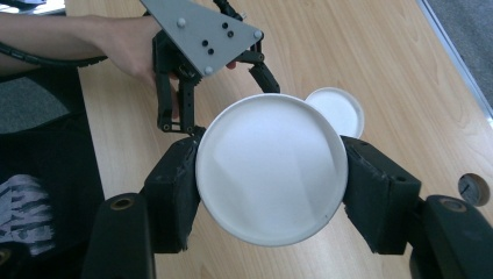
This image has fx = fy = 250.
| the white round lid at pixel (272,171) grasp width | 6 cm |
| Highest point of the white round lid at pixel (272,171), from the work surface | 26 cm |
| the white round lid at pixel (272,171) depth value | 11 cm |
